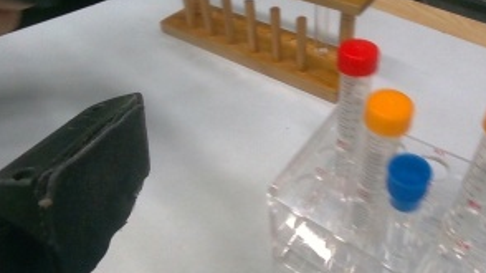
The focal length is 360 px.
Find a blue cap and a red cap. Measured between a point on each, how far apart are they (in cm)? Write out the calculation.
Blue cap: pixel (409, 174), depth ~ 13.2 cm
Red cap: pixel (357, 52), depth ~ 17.6 cm
Offset across the image ~ 5.0 cm
Depth offset = 17.6 - 13.2 = 4.4 cm
Straight-line distance = sqrt(offset across the image**2 + depth offset**2) = sqrt(5.0**2 + 4.4**2) = 6.7 cm
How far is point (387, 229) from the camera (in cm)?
16.7
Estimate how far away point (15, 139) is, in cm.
30.7
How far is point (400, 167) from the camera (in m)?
0.135
